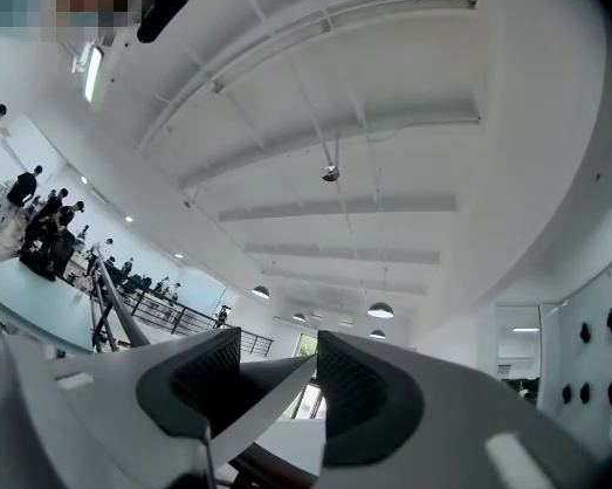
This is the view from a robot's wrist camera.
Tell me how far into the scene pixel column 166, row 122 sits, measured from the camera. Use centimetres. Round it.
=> Around 206 cm
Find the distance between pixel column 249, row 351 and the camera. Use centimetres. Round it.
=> Around 555 cm
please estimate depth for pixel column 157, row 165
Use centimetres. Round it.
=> Around 322 cm
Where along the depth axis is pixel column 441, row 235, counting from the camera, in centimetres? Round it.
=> Around 323 cm
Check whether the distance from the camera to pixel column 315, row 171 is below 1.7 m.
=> No
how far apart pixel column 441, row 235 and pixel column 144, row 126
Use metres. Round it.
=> Around 6.33 m
